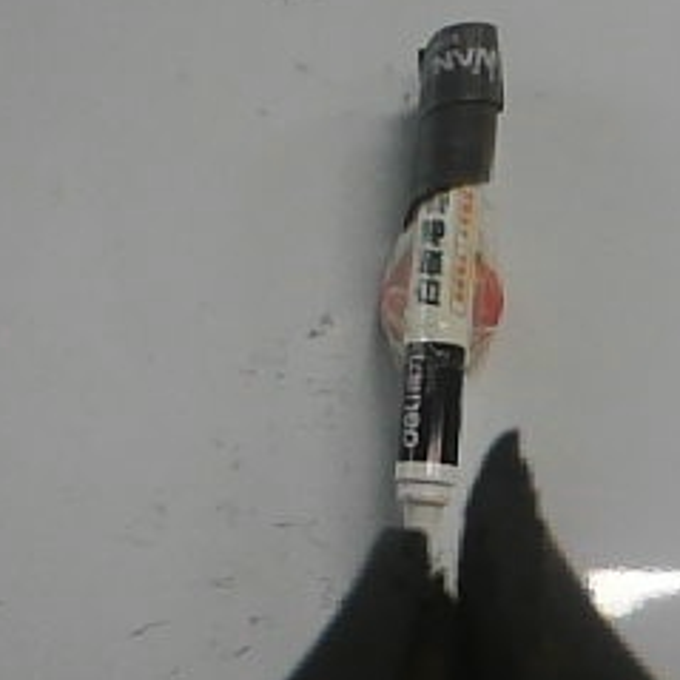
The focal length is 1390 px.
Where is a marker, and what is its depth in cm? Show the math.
Pixel: (462, 78)
Edge pixels: (443, 513), (450, 27)
Size in pixels = √((450 − 443)² + (513 − 27)²) = 486 px
Actual size ≈ 11.6 cm
Distance from the camera = focal length × actual size / size in pixels = 1390 × 11.6 / 486 = 33.2 cm
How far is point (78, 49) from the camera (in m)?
0.368
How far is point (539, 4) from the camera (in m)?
0.368
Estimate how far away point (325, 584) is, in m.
0.333
